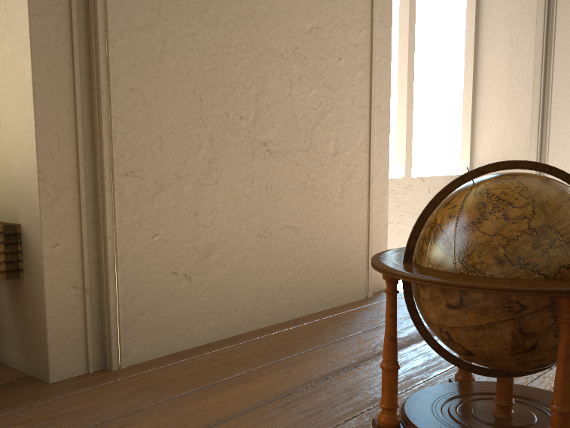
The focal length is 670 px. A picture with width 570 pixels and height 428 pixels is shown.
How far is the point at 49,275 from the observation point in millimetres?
4242

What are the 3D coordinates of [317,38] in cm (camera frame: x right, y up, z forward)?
(28, 154, 601)

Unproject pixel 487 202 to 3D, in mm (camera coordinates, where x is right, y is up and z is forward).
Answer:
(851, 48, 2829)

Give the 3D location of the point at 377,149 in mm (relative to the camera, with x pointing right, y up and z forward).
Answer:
(960, 664, 6993)

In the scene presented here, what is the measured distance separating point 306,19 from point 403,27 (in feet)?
11.6

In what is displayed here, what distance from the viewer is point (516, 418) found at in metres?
3.11

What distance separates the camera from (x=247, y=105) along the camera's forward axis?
17.7ft

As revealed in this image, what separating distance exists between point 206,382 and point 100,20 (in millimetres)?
2428

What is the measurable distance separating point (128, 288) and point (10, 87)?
1515 millimetres

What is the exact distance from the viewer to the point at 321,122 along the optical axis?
6123mm

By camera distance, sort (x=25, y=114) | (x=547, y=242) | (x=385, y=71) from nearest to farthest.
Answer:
(x=547, y=242) < (x=25, y=114) < (x=385, y=71)

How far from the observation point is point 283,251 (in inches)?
229

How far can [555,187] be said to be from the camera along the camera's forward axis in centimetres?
286

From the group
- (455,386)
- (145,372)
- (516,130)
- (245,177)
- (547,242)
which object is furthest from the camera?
(516,130)

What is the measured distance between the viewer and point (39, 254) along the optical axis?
13.9 ft

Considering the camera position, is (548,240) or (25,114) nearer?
(548,240)

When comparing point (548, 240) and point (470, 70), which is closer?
point (548, 240)

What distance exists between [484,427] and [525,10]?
8.40 metres

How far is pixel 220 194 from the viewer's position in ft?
17.1

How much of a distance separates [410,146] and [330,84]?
3.32 meters

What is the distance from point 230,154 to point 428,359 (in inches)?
85.3

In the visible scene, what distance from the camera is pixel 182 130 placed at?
4899mm

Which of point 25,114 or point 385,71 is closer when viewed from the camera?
point 25,114
